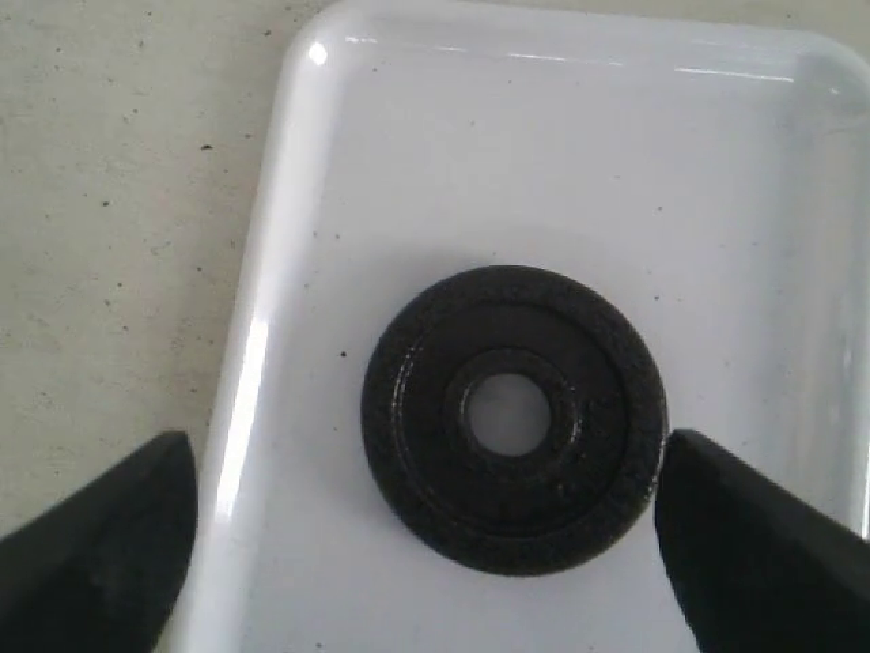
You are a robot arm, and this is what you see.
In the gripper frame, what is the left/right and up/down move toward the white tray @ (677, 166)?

Right by 0.083 meters, up by 0.035 meters.

